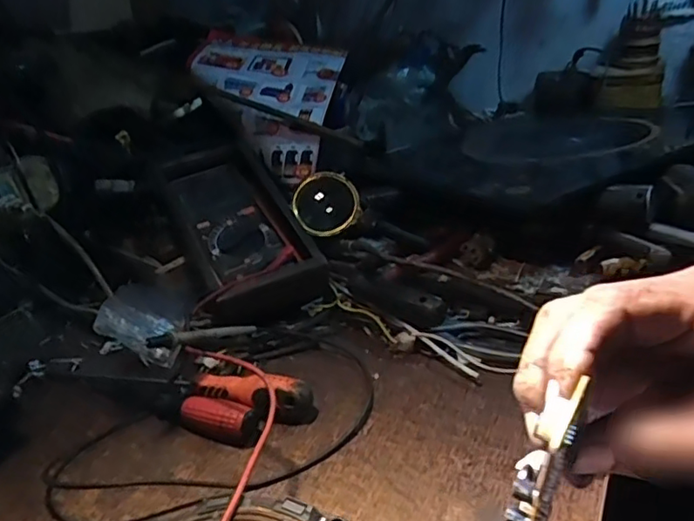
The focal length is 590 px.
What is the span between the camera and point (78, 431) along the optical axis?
0.430 metres

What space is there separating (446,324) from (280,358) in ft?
0.470

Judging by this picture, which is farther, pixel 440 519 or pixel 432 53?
pixel 432 53

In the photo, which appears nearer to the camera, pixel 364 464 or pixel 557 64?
pixel 364 464

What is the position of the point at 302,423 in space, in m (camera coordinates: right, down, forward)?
(-0.032, 0.117, 0.422)

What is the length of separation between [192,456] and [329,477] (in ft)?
0.318

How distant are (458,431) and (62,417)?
0.292 metres

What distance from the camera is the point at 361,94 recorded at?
0.821m

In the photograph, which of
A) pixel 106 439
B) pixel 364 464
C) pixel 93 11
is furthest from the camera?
pixel 93 11

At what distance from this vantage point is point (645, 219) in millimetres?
515

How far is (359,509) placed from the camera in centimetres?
35.1

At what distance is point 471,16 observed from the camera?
1012mm

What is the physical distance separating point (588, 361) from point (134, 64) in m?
0.794

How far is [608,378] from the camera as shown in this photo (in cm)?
22.4

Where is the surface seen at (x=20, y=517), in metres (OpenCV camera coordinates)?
(-0.201, 0.159, 0.364)

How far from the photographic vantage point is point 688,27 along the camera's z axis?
2.854 ft

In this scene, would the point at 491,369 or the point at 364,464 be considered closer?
the point at 364,464

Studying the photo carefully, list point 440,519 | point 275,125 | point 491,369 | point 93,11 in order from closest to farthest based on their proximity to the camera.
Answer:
point 440,519 < point 491,369 < point 275,125 < point 93,11

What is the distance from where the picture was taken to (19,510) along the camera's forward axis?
14.53 inches

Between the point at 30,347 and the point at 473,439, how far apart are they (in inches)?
15.75

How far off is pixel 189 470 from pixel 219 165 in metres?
0.343

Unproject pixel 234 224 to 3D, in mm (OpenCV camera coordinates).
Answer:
(-110, -35, 577)

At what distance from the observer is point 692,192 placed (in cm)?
51.7
